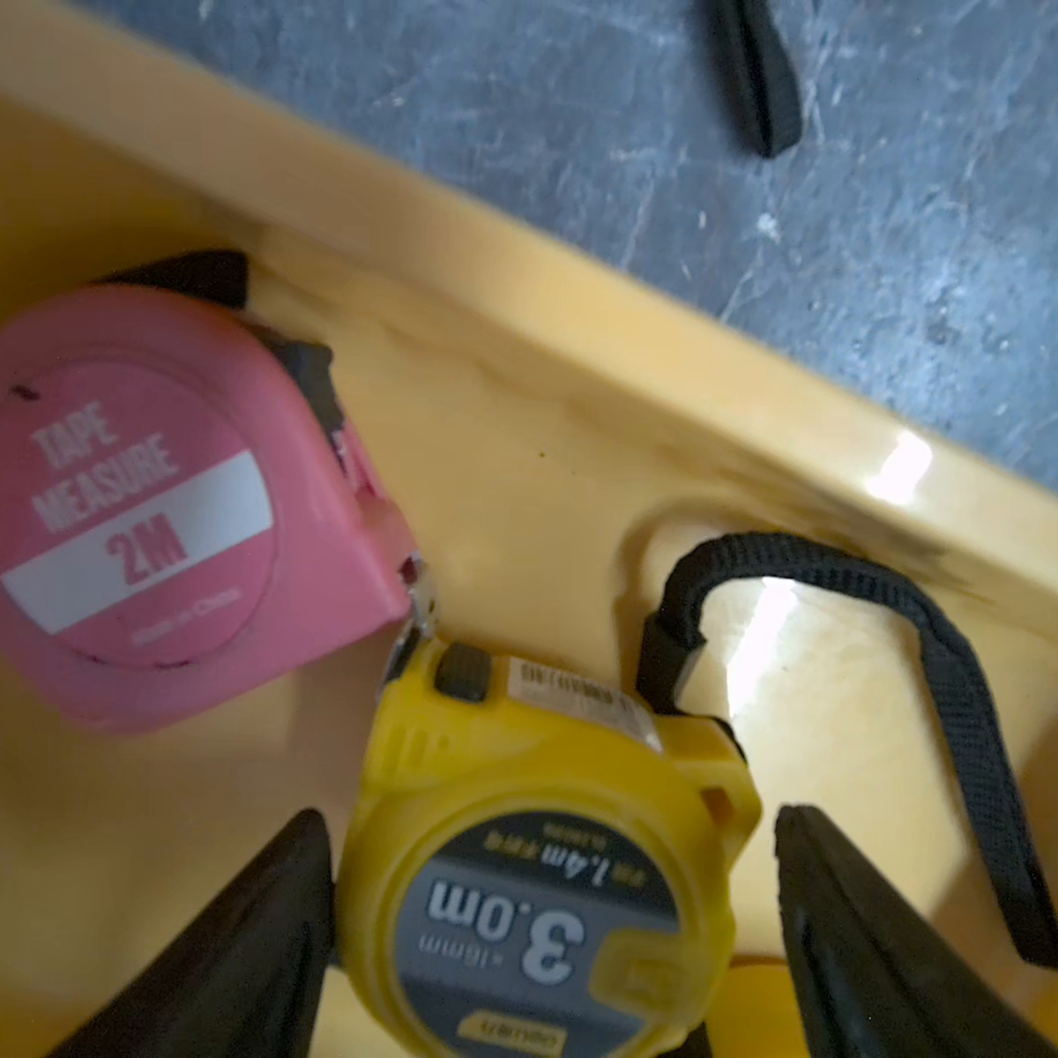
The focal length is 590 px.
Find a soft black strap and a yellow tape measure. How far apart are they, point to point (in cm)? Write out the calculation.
Soft black strap: pixel (736, 556), depth: about 9.9 cm
Yellow tape measure: pixel (554, 821), depth: about 7.6 cm
Gap in the image plane: about 4.3 cm
Depth gap = 9.9 - 7.6 = 2.3 cm
Straight-line distance = sqrt(gap in the image plane^2 + depth gap^2) = sqrt(4.3^2 + 2.3^2) = 4.9 cm
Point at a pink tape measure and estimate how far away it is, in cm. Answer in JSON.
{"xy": [172, 541], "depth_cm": 7.9}
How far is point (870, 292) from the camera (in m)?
0.100
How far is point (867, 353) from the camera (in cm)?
10.2
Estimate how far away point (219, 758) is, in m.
0.111
